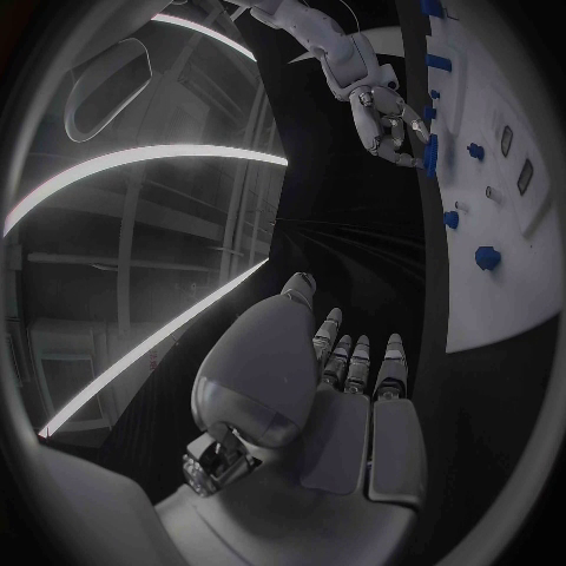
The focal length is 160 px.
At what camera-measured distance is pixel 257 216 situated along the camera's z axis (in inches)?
104.66

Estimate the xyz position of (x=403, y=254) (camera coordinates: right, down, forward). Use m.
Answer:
(0.753, -0.149, 0.857)

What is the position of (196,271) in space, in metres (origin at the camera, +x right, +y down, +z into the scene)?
(-1.300, -0.135, 2.126)

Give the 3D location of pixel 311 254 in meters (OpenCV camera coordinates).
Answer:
(0.194, -0.174, 1.176)

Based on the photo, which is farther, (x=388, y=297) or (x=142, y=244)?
(x=142, y=244)

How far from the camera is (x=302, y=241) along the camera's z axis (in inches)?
49.97

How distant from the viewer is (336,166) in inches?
47.55

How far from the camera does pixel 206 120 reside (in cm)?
166.7

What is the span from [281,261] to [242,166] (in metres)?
1.61

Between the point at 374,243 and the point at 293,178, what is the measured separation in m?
0.95

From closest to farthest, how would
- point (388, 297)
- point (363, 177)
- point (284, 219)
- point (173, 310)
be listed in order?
point (388, 297) < point (363, 177) < point (284, 219) < point (173, 310)

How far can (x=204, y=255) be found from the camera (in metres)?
2.17

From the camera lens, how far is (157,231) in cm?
160.9

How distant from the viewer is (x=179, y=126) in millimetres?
1405

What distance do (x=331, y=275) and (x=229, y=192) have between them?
2.06 m

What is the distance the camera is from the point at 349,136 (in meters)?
1.04

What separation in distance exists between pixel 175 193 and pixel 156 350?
171.4cm

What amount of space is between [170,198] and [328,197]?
191.8 centimetres

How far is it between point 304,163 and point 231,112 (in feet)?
5.66

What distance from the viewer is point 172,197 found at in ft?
5.49

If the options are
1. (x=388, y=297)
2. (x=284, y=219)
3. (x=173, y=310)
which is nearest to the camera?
(x=388, y=297)

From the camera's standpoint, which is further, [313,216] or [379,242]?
[313,216]
